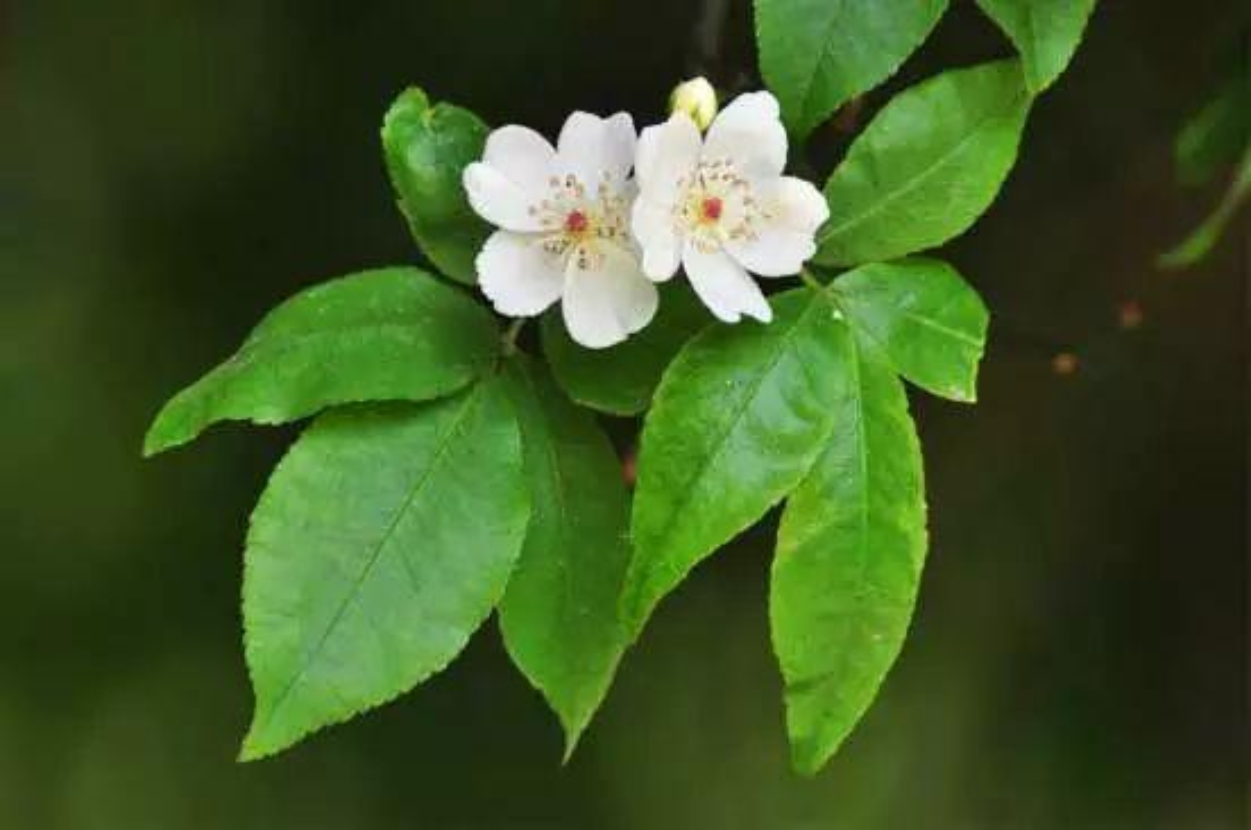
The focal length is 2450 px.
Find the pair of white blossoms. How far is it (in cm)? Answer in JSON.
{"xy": [642, 216], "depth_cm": 33.1}
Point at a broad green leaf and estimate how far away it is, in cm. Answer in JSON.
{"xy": [846, 561], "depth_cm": 34.5}
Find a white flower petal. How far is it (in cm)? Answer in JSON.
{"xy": [608, 300], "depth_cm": 34.1}
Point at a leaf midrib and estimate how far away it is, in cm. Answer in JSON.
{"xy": [377, 549], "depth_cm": 34.2}
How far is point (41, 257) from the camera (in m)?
0.435
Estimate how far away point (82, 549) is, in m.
0.447
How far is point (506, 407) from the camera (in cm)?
35.2
